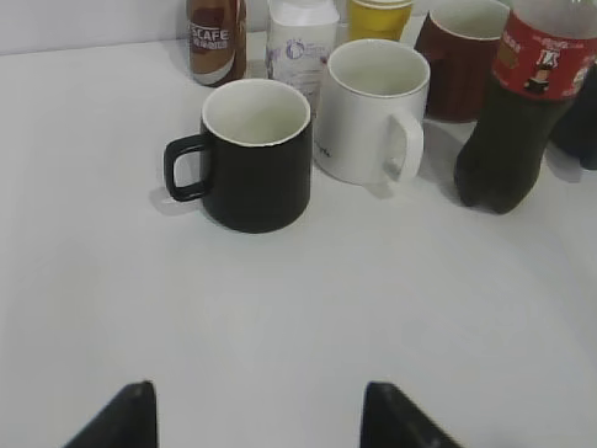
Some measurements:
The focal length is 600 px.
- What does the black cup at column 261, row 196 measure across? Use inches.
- roughly 4.3 in
